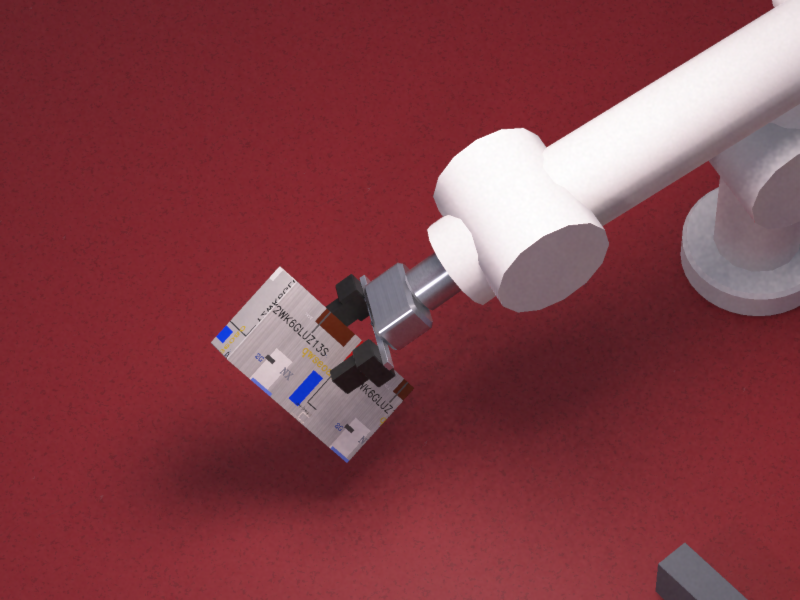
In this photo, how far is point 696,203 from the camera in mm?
2816

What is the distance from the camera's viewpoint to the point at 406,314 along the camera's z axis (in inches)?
99.26

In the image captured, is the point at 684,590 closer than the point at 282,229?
Yes

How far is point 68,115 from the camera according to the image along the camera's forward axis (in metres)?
2.94

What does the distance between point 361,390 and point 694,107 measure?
1.280 ft

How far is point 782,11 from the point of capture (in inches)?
100.25

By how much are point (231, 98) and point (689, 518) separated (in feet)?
2.19

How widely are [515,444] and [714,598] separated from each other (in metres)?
0.26

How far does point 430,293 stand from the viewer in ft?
8.30

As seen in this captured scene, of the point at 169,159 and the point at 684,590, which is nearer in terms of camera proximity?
the point at 684,590

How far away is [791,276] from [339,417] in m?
0.47

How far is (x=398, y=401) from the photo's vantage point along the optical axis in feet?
8.59

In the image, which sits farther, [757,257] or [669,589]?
[757,257]

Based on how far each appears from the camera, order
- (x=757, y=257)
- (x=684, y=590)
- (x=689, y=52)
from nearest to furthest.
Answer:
(x=684, y=590)
(x=757, y=257)
(x=689, y=52)

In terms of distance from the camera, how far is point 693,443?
106.02 inches

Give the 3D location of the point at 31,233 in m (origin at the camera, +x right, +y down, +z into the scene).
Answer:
(-0.362, -0.065, 2.853)

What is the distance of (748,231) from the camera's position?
8.913 ft

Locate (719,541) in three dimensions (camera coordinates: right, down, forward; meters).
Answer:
(0.290, 0.219, 2.631)

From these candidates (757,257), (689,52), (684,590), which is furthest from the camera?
(689,52)

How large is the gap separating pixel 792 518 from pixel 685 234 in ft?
1.02

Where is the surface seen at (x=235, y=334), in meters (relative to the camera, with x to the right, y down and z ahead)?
(-0.143, 0.030, 2.530)

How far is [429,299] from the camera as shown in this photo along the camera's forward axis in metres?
2.53

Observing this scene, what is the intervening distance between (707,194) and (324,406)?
0.48 meters
